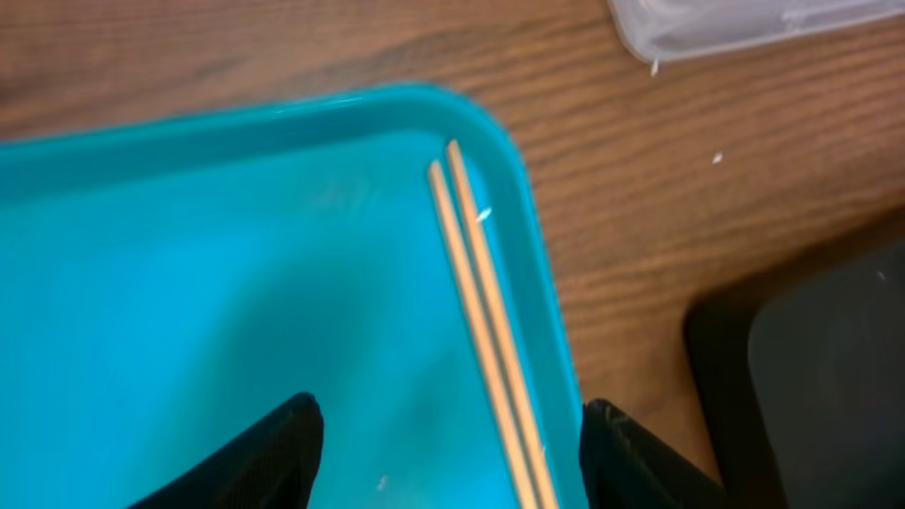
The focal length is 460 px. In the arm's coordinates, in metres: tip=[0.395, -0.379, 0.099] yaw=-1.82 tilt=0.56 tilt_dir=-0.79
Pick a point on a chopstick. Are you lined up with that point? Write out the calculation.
Chopstick: at (439, 181)
Spot straight below the gripper: (376, 340)
Gap right in the picture ≈ 0.025 m
Gap up in the picture ≈ 0.066 m
Picture right, in the arm's axes = (cos(yaw), sin(yaw)) = (cos(-1.82), sin(-1.82)) = (-0.247, -0.969)
Picture up, in the arm's axes = (-sin(yaw), cos(yaw)) = (0.969, -0.247)
Move = gap right * picture right + gap up * picture up = 0.025 * (-0.247, -0.969) + 0.066 * (0.969, -0.247) = (0.058, -0.041) m
New position = tip + move = (0.395, -0.379) + (0.058, -0.041) = (0.453, -0.420) m
Length of the move = sqrt(0.058^2 + (-0.041)^2) = 0.071 m
Lined up (within 0.02 m)? 0.071 >= 0.02, so no
